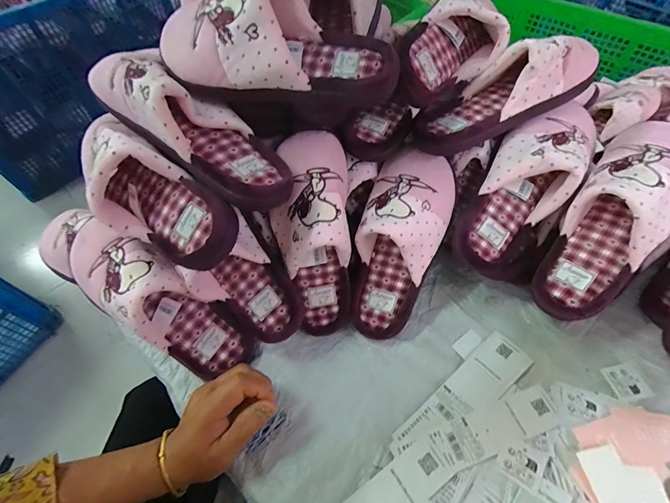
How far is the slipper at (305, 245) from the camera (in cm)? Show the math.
Edge pixels: (305, 131), (315, 336)
Real size across the line of sight ≈ 23.6 cm
Size in pixels = √((315 − 305)² + (336 − 131)²) = 205 px
Focal length ≈ 340 px
Distance = focal length × real size / size in pixels = 340 × 23.6 / 205 = 39.1 cm
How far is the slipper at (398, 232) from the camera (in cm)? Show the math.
Edge pixels: (430, 154), (362, 334)
Real size across the line of sight ≈ 23.1 cm
Size in pixels = √((430 − 362)² + (334 − 154)²) = 192 px
Distance = focal length × real size / size in pixels = 340 × 23.1 / 192 = 40.9 cm
